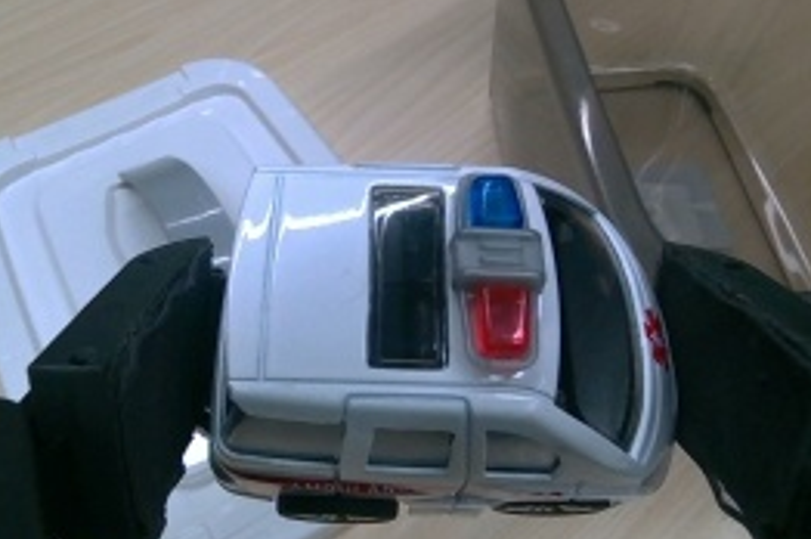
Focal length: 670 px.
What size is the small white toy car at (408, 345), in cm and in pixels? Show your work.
Physical size ≈ 5.6 cm
Opposite edges: (221, 345), (667, 345)
Size in the image = 667 − 221 = 446 px
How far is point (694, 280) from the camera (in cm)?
8.8
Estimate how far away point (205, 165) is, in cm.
32.9
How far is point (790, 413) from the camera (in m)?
0.07
